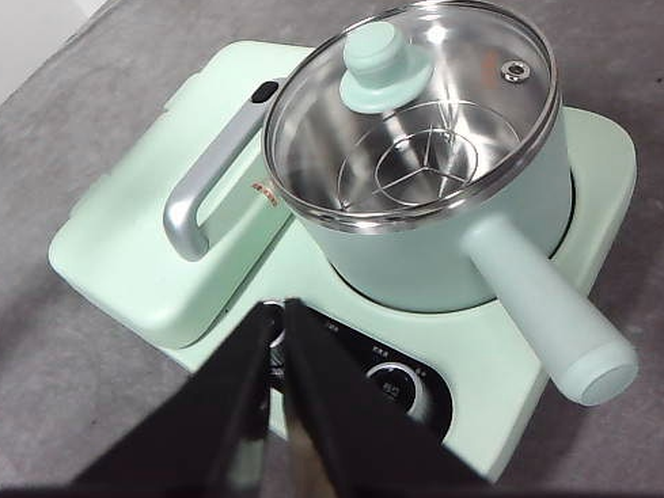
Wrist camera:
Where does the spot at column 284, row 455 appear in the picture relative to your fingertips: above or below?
Below
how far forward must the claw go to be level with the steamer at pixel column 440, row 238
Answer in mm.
About 149 mm
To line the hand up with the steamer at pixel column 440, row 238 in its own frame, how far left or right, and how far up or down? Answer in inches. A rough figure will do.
Right 3 in, down 2 in
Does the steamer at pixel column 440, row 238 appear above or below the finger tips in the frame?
Above
